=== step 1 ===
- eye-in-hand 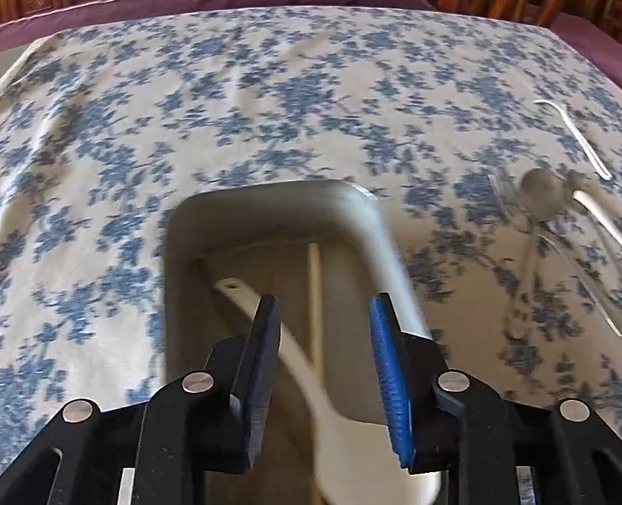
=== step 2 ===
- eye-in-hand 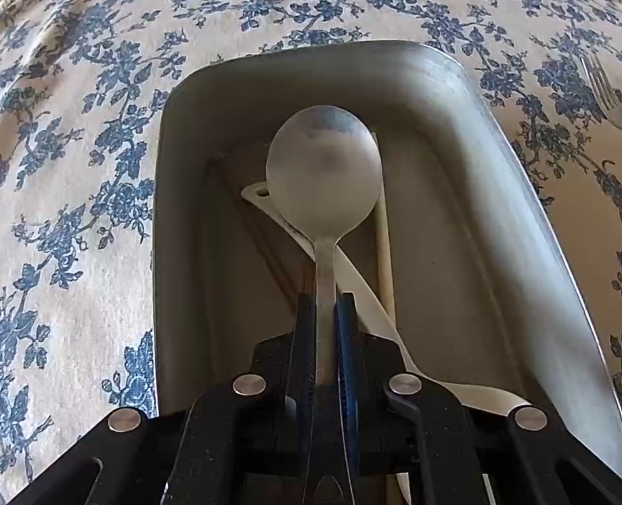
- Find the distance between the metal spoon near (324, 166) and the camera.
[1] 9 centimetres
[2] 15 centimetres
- [2] 15 centimetres
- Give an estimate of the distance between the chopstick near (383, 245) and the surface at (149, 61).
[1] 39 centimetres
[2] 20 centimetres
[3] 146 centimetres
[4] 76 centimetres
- [2] 20 centimetres
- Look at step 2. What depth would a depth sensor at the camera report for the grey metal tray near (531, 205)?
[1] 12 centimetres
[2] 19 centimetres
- [1] 12 centimetres
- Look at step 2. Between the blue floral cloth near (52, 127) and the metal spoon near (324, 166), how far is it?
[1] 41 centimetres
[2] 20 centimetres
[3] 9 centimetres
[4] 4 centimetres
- [2] 20 centimetres
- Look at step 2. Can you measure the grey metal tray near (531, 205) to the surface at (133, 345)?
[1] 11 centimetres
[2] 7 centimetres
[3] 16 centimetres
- [3] 16 centimetres
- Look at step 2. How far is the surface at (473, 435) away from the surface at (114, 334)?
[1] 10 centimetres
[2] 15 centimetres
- [2] 15 centimetres
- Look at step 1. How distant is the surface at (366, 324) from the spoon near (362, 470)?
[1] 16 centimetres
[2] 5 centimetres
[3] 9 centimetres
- [3] 9 centimetres
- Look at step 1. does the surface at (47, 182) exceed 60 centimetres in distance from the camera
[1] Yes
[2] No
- [2] No
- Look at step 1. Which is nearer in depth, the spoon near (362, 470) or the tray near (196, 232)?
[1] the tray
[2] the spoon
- [2] the spoon
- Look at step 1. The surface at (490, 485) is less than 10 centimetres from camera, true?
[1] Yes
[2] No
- [1] Yes
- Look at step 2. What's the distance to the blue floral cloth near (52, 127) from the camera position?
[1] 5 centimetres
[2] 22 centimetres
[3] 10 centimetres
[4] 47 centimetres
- [2] 22 centimetres
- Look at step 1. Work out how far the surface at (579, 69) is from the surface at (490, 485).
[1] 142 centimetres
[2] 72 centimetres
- [2] 72 centimetres
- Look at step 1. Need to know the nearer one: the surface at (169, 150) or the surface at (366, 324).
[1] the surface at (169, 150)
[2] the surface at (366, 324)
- [2] the surface at (366, 324)
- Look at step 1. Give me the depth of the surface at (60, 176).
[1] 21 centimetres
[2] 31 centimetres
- [2] 31 centimetres
